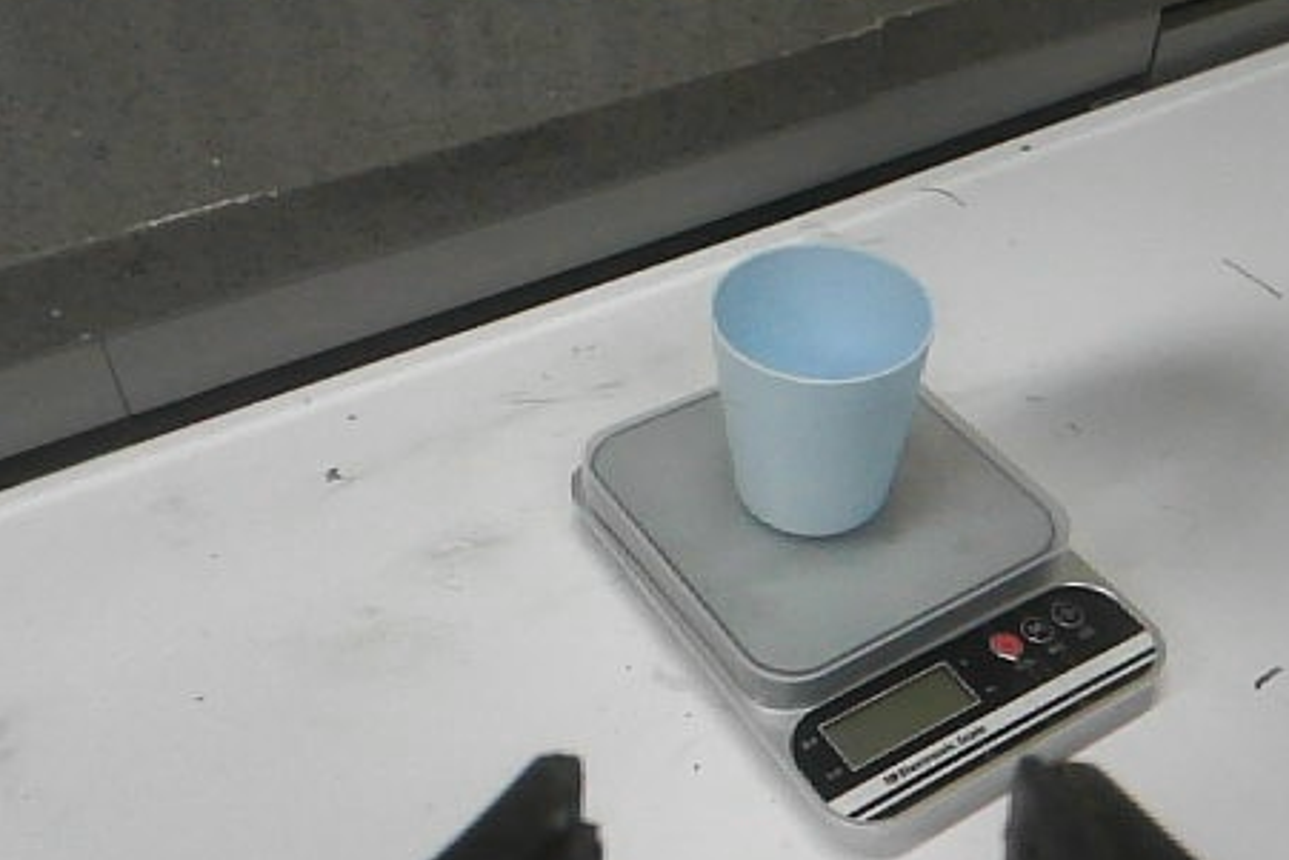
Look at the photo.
[request] Does a rightward nudge carry the scale at pixel <938, 641> toward the centre or away from the centre of the image?
1) toward the centre 2) away from the centre
[reply] 2
[request] Starting from the middle of the photo, should the arm slide right or left to touch the scale at pixel <938, 641>?
1) right 2) left
[reply] 1
